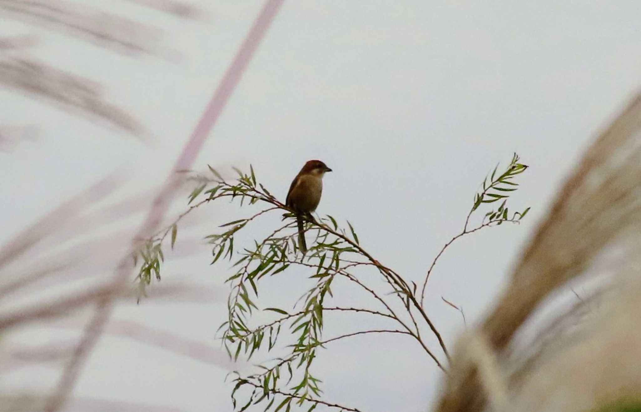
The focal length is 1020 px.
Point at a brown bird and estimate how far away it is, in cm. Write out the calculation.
Position in the image: (305, 195)
Opposite edges: (300, 250), (313, 160)
Apparent size = √((313 − 300)² + (250 − 160)²) = 91 px
Actual size ≈ 18.0 cm
Depth = focal length × actual size / apparent size = 1020 × 18.0 / 91 = 201.8 cm
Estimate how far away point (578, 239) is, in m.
0.958
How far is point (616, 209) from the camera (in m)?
0.954
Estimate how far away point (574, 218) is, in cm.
96.6
